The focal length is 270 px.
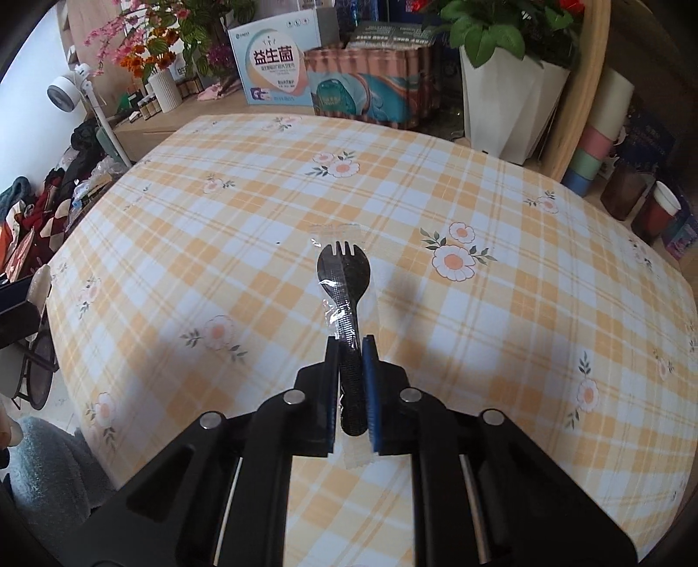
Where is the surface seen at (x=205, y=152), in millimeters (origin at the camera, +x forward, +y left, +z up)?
(377, 249, 218)

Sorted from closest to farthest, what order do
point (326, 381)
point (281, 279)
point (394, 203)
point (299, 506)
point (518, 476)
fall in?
1. point (518, 476)
2. point (326, 381)
3. point (299, 506)
4. point (281, 279)
5. point (394, 203)

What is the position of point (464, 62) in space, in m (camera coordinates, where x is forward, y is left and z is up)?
(0.262, -0.164, 0.309)

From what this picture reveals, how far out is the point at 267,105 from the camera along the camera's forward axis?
547 mm

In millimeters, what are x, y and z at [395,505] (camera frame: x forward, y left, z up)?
(126, -30, -146)

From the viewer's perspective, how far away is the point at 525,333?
18.2 centimetres

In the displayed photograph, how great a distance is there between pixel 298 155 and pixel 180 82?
1.054m

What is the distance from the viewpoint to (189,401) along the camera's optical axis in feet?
0.555

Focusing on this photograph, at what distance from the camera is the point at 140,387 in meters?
0.173

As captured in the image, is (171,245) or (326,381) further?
(171,245)

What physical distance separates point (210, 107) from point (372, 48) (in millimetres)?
616

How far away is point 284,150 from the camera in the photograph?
34.4cm

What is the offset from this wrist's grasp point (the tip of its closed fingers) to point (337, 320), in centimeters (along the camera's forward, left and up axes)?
(0.5, 0.7, 1.6)

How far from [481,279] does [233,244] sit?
23.7 centimetres

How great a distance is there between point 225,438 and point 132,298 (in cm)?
26.1

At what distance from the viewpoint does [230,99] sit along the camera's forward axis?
643mm

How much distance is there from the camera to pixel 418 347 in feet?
0.609

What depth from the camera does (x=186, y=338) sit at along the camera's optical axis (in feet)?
0.652

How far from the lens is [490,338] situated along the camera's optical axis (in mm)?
183

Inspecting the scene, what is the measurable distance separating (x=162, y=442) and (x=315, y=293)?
18.6cm

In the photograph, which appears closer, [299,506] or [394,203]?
[299,506]

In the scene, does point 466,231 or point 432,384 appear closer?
point 432,384

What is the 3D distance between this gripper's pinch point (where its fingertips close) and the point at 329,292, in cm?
3.4

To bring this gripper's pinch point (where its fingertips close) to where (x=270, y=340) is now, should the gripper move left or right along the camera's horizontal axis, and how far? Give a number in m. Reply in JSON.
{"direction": "left", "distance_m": 0.061}

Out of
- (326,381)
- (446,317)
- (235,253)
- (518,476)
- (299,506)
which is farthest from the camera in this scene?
(235,253)

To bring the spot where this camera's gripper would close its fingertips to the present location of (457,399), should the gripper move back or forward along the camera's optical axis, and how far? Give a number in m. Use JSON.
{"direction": "forward", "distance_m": 0.033}

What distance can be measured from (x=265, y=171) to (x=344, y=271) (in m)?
0.242
